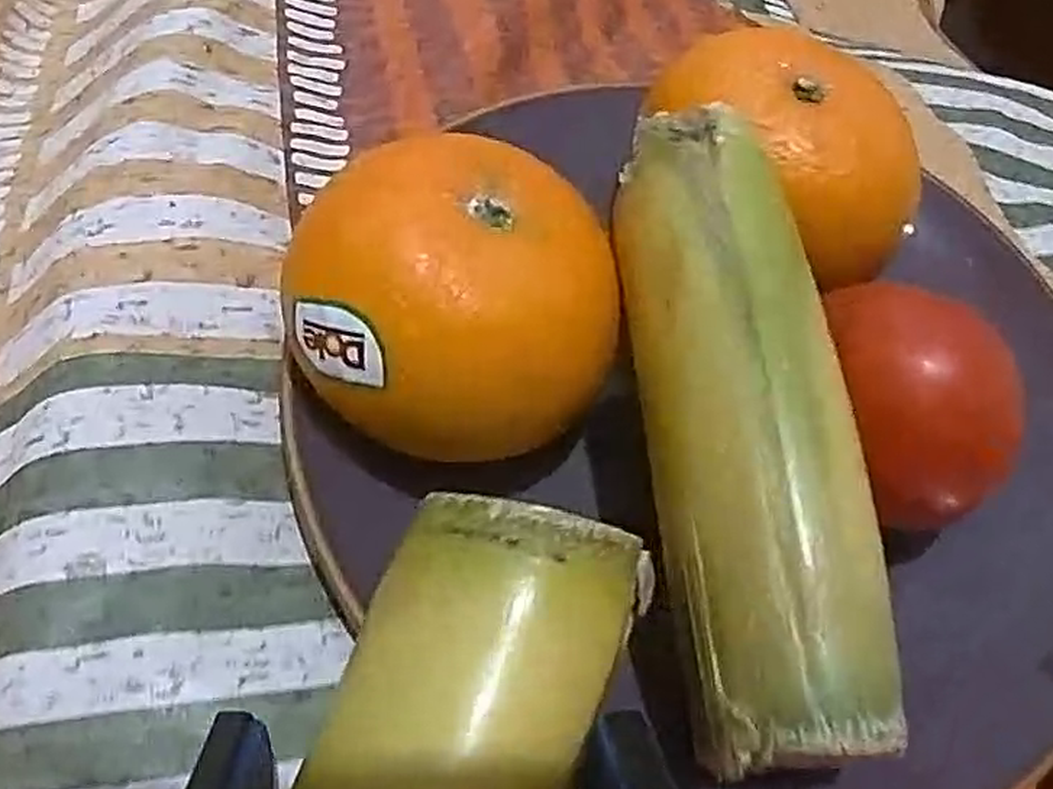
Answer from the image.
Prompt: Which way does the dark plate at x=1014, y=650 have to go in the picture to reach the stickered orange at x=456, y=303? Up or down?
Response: up

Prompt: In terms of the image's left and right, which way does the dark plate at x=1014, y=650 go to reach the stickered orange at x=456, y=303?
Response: left

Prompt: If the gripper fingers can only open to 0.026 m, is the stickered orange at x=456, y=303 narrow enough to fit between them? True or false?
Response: false

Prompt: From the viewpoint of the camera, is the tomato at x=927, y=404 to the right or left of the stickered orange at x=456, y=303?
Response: right

